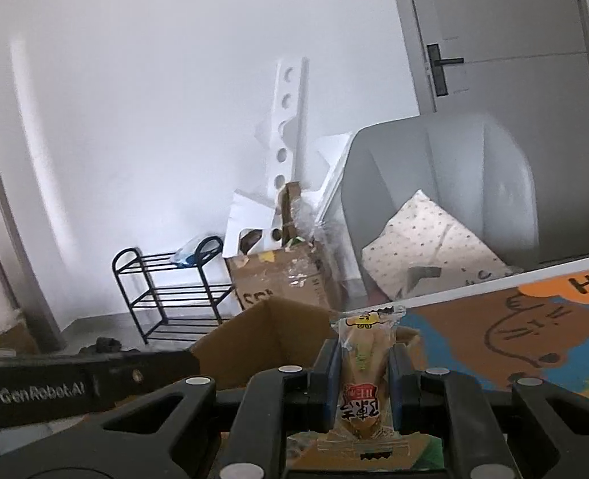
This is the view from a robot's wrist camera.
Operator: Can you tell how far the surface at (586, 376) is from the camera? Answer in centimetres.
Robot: Somewhere near 28.6 cm.
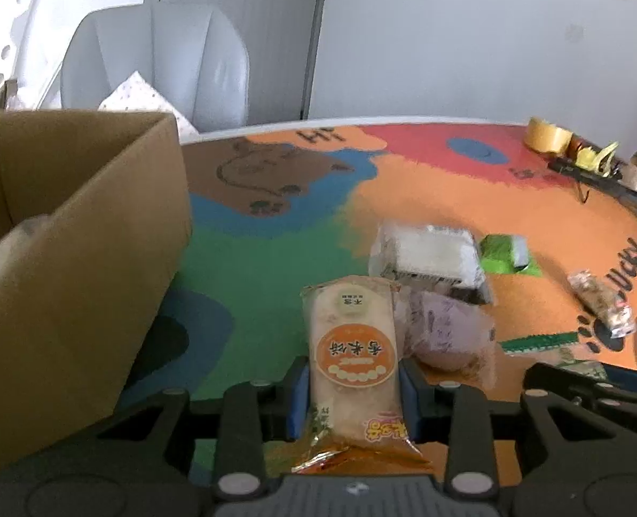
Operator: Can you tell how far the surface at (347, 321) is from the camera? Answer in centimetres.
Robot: Somewhere near 15.8 cm.
